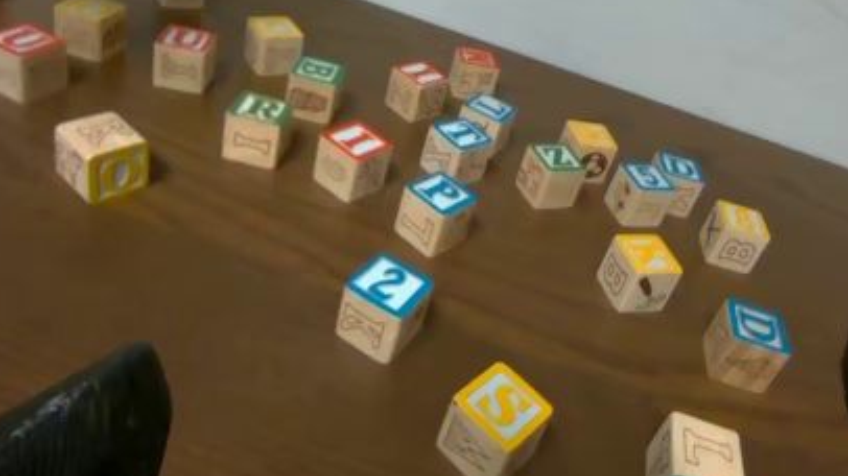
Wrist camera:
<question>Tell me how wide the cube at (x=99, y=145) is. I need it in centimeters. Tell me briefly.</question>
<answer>I'd estimate 4.3 cm.</answer>
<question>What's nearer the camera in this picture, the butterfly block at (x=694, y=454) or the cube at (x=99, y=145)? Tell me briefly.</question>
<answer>The butterfly block, by the look of it.</answer>
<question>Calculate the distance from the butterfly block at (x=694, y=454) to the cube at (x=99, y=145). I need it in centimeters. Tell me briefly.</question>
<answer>29.6 cm or so.</answer>
